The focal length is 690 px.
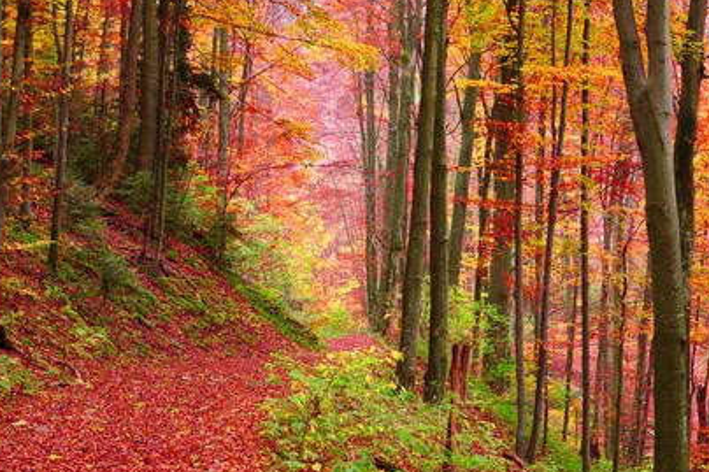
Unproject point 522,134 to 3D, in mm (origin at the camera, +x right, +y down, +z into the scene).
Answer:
(2446, -1484, 9975)

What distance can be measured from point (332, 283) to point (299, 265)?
16.1m

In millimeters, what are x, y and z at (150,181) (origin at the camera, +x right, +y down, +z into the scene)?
(-4330, -1150, 15281)

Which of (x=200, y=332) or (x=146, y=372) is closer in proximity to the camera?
(x=146, y=372)

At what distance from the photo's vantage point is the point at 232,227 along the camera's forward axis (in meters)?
17.2

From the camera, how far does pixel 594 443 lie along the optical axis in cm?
1728

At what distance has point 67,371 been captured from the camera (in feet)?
29.5

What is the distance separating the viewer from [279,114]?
96.2ft

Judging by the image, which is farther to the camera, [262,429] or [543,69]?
[543,69]

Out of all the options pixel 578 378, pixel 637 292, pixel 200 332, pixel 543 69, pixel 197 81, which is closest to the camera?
pixel 543 69

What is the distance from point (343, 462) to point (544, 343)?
5.83 meters

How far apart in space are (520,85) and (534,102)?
283 cm

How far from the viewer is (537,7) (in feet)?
39.9

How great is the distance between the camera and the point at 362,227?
110ft

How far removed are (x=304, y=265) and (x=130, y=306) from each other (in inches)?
445

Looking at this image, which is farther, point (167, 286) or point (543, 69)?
point (167, 286)

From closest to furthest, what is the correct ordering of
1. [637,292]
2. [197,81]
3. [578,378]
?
1. [197,81]
2. [637,292]
3. [578,378]

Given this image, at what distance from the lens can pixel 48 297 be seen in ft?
35.0

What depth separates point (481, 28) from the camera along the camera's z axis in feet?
38.5

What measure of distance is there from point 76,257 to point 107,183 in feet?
12.1

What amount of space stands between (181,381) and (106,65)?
1269 centimetres

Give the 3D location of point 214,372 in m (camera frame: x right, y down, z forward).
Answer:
(-2.07, 2.05, 10.52)

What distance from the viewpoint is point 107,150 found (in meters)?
15.7
